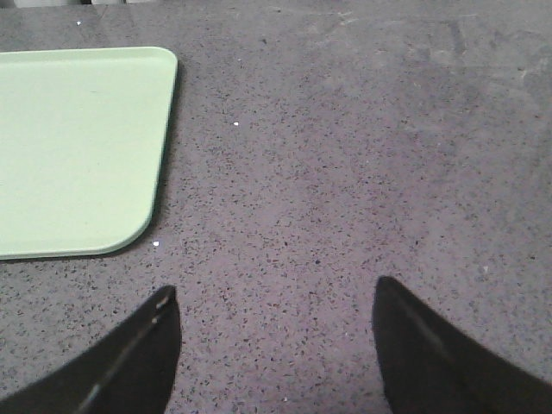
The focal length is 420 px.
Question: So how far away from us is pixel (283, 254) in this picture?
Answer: 303 millimeters

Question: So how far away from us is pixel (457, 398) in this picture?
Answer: 67 millimeters

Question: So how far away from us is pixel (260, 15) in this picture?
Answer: 537 millimeters

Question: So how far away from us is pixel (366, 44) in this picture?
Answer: 485 millimeters

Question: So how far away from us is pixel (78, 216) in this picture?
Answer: 326 millimeters

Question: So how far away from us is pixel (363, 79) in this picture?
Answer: 441 millimeters

